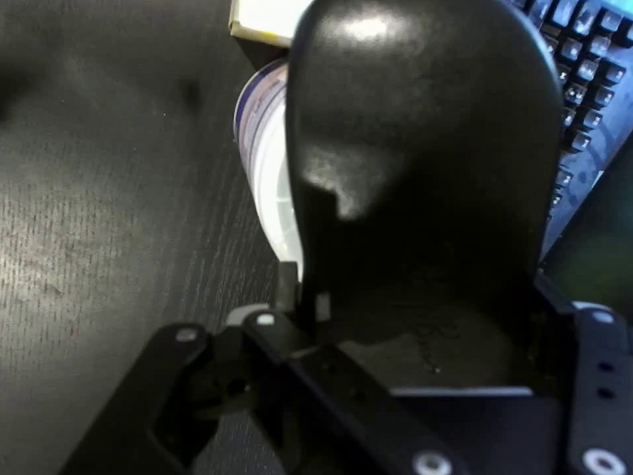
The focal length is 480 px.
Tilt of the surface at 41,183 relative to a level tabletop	0°
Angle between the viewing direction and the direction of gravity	23°
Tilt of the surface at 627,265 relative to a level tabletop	3°
